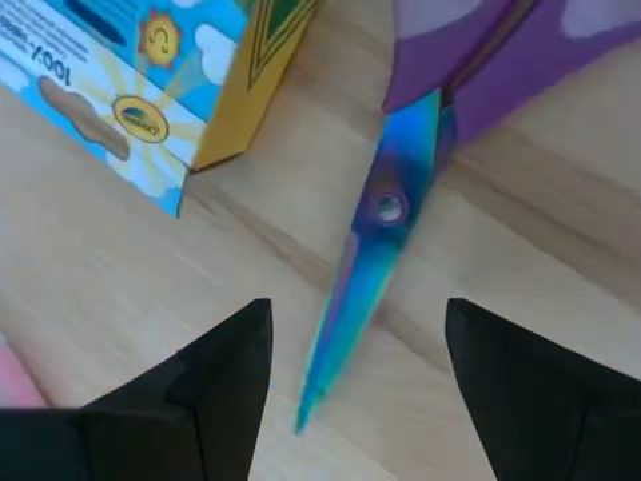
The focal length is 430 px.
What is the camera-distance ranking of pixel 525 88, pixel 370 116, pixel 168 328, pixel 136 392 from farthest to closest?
pixel 168 328, pixel 370 116, pixel 525 88, pixel 136 392

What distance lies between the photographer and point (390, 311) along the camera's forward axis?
5.14 inches

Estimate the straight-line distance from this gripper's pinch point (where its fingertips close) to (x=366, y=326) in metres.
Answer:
0.027

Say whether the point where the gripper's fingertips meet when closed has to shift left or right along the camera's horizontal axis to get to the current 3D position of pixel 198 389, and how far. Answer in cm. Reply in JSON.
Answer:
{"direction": "left", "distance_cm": 2.8}

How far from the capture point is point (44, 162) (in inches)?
6.38

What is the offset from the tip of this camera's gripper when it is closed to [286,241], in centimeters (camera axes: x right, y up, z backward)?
(-2.1, 2.0, -2.7)

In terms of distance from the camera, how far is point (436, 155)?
4.16 inches

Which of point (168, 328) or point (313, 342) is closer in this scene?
point (313, 342)

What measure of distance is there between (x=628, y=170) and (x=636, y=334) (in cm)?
4.2

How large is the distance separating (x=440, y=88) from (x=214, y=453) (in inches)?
3.43

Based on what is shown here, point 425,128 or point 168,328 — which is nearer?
point 425,128

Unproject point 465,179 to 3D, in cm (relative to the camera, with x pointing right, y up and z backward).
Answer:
(3.7, 1.6, -11.1)

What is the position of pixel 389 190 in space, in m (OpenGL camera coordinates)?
(0.017, 0.013, -0.110)

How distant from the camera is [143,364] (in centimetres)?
17.8

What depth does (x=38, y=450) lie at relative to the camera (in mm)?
36

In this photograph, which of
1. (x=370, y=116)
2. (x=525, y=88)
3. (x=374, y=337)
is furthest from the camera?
(x=374, y=337)

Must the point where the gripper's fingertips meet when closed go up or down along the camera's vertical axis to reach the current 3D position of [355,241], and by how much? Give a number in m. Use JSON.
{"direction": "up", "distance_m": 0.020}

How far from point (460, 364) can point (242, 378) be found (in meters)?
0.049

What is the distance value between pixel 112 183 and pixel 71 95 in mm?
44

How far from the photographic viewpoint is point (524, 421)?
0.238 ft

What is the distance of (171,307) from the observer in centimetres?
16.3

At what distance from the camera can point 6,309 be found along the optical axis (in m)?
0.201

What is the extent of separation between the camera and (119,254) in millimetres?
163

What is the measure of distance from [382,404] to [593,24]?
11.8 cm

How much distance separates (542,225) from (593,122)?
1.03 inches

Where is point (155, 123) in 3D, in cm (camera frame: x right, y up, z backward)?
(-4.1, 2.9, -10.6)

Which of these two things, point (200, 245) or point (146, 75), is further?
point (200, 245)
